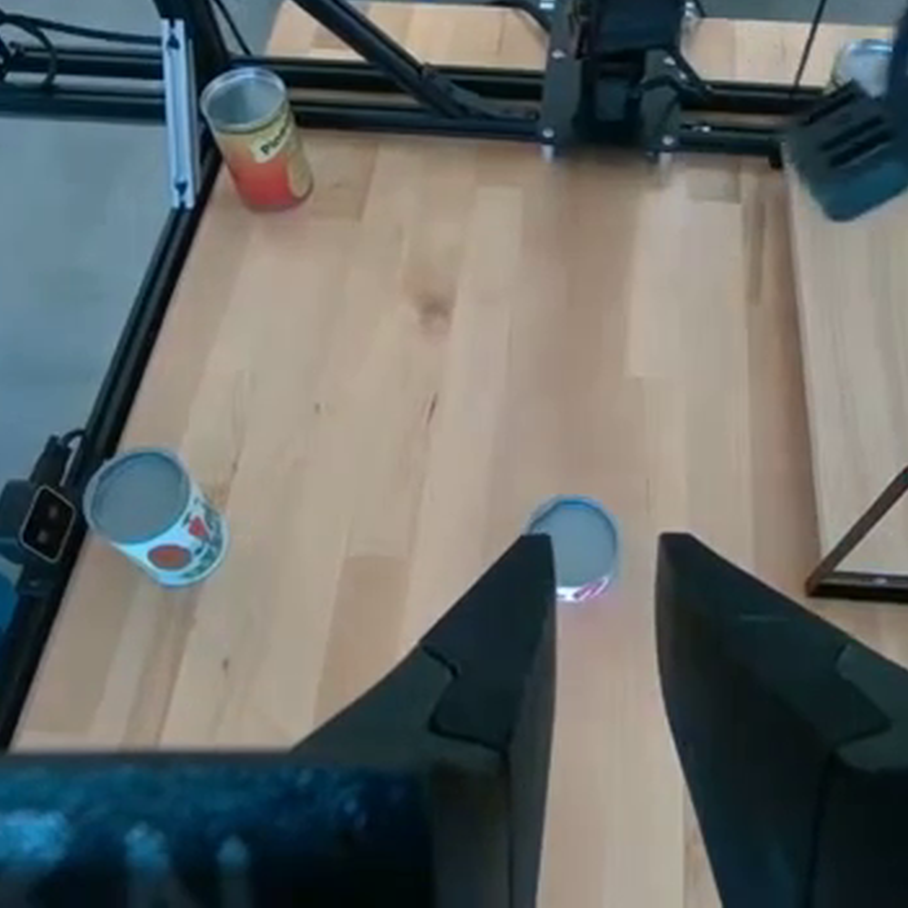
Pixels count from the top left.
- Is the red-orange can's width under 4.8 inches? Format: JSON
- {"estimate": true}
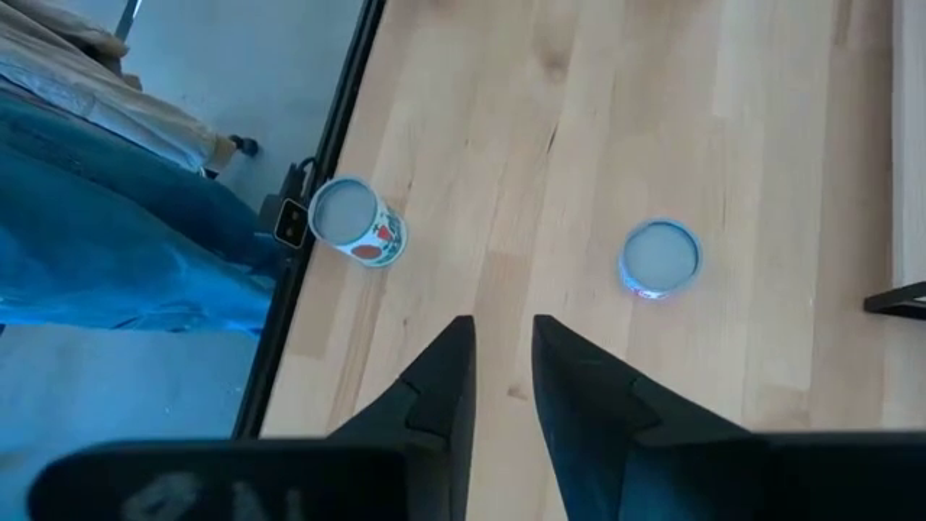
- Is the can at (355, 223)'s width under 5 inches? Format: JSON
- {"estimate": true}
